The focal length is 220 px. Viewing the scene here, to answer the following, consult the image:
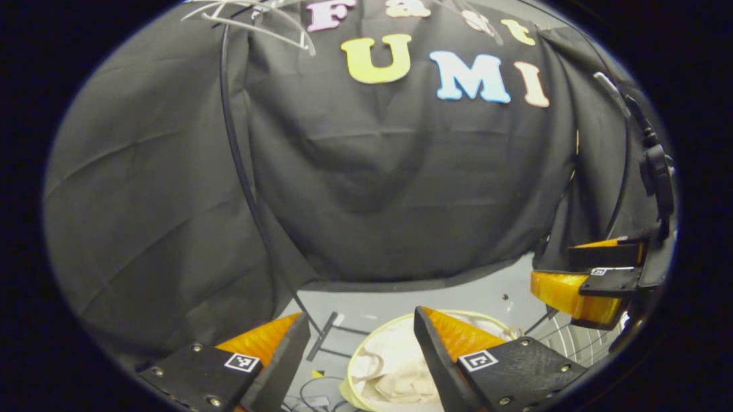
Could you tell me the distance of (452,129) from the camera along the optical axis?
78.9 cm

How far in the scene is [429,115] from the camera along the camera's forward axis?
0.788 m

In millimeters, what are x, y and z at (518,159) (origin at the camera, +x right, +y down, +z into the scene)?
(696, -241, 779)

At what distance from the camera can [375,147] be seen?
0.852 metres

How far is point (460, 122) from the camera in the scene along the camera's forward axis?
2.544 feet

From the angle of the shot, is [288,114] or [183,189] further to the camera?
[288,114]

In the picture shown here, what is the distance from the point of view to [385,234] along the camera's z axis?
997 mm

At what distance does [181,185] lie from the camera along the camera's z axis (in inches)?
21.77

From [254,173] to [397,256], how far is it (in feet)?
2.847

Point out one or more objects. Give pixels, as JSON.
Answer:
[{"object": "clothes", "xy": [399, 377]}, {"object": "hanger", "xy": [259, 20]}, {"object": "white wire rack", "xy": [573, 344]}]

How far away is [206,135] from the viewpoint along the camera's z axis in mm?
643

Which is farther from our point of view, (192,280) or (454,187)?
(454,187)

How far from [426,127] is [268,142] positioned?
72.0 centimetres

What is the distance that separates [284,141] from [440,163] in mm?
701

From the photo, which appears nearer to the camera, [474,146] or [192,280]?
[192,280]

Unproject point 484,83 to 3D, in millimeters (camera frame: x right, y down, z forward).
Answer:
(539, -628, 700)

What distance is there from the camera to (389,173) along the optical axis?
0.883 metres

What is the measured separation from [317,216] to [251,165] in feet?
1.464
